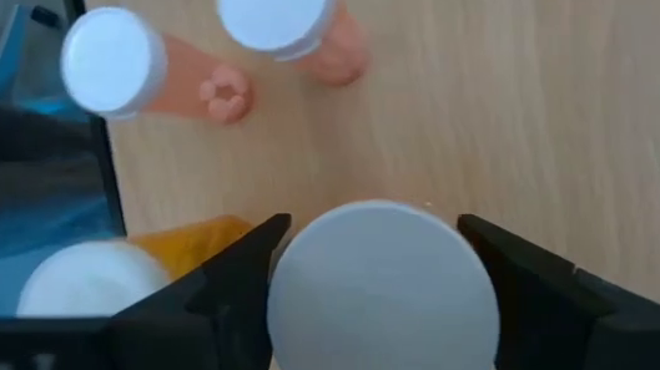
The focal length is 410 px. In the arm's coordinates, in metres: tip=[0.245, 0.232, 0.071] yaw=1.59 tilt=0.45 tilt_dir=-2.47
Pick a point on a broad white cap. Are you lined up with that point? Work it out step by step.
Broad white cap: at (96, 277)
Going straight down, the gripper lands at: (378, 225)
Gap right in the image ≈ -0.064 m
Gap up in the image ≈ -0.012 m
Image right, in the arm's axes = (cos(yaw), sin(yaw)) = (cos(1.59), sin(1.59)) = (-0.019, 1.000)
Image up, in the arm's axes = (-sin(yaw), cos(yaw)) = (-1.000, -0.019)
Move = gap right · image right + gap up · image up = -0.064 · (-0.019, 1.000) + (-0.012) · (-1.000, -0.019) = (0.013, -0.064) m
Goal = tip + move = (0.245, 0.232) + (0.013, -0.064) = (0.258, 0.168) m
Distance to move = √(0.013² + (-0.064)²) = 0.065 m
Lined up (within 0.02 m)? 0.065 ≥ 0.02, so no
